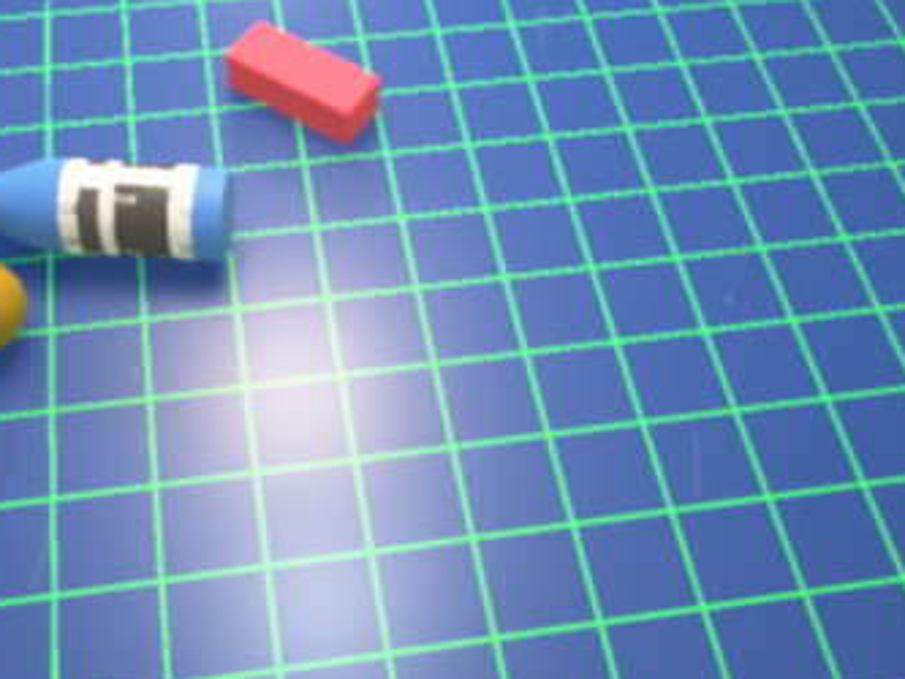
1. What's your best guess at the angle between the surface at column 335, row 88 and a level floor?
1°
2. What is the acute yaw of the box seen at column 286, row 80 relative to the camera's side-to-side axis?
31°
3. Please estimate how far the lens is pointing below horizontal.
57°
